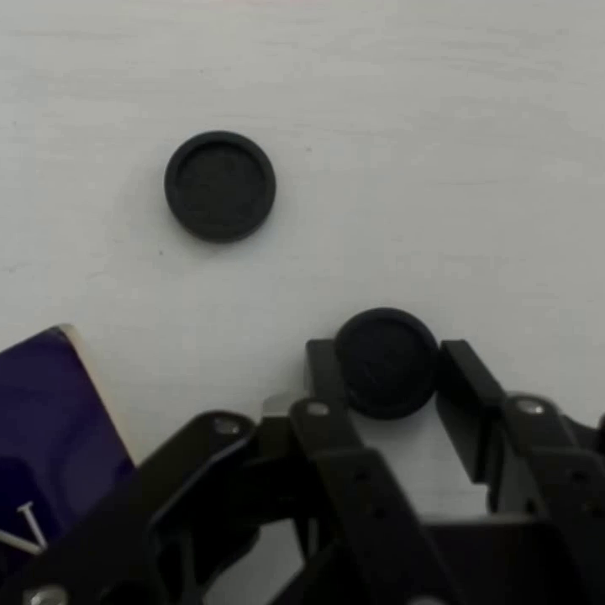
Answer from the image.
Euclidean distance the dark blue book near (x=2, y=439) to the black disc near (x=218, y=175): 8.8 centimetres
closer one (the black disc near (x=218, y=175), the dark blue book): the dark blue book
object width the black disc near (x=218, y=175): 3.1 centimetres
